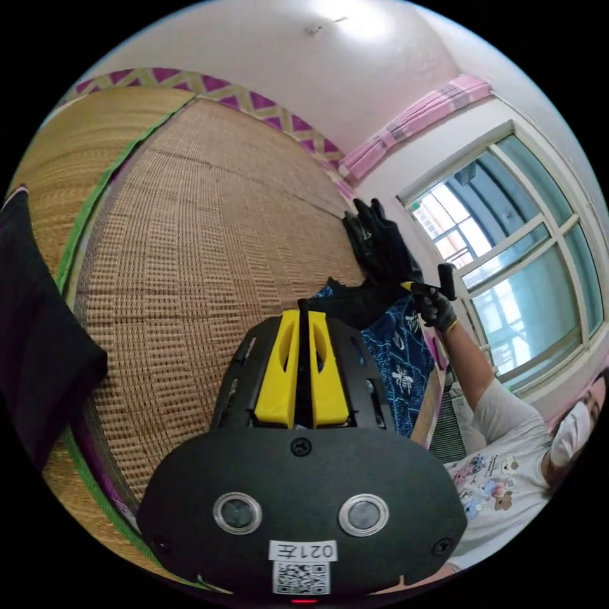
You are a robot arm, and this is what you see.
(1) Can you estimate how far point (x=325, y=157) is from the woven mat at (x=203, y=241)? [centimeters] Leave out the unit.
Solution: 196.9
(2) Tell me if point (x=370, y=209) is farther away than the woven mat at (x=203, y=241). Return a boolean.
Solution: true
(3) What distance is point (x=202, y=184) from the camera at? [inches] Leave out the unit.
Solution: 9.5
